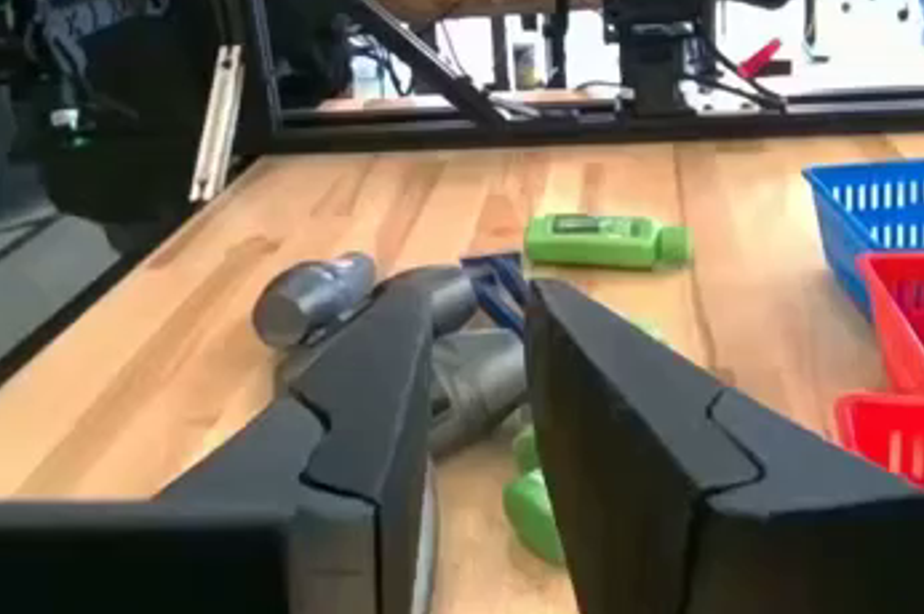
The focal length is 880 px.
Is the direct distance between the green bottle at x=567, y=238 and the gripper's fingertips over 80 cm?
A: Yes
B: No
Answer:
B
Given a maximum fingertip travel of 20 cm, is the cap at x=674, y=236 within reach of the gripper?
A: No
B: Yes
Answer:
A
